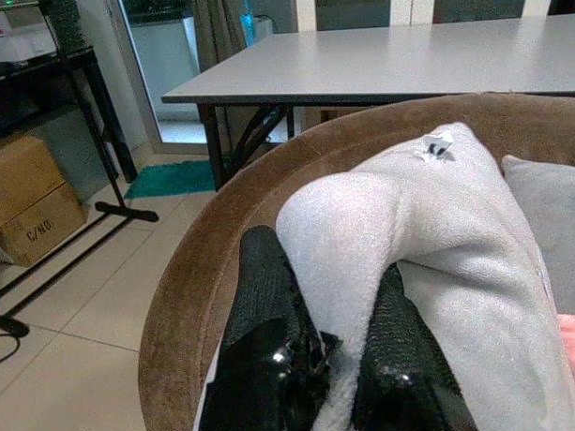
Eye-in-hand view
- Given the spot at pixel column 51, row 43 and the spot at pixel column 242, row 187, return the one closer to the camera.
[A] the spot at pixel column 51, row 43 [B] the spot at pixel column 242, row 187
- [B] the spot at pixel column 242, row 187
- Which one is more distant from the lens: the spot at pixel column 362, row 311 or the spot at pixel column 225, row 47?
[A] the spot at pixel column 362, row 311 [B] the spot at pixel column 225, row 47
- [B] the spot at pixel column 225, row 47
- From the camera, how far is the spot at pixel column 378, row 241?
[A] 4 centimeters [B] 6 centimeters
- [B] 6 centimeters
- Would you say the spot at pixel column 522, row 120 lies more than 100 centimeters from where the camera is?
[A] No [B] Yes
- [A] No
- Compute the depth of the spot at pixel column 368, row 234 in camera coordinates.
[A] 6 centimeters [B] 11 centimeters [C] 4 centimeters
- [A] 6 centimeters
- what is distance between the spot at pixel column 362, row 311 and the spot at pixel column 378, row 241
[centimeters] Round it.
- 1 centimeter
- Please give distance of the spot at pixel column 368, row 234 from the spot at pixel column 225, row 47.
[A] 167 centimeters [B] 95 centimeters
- [A] 167 centimeters
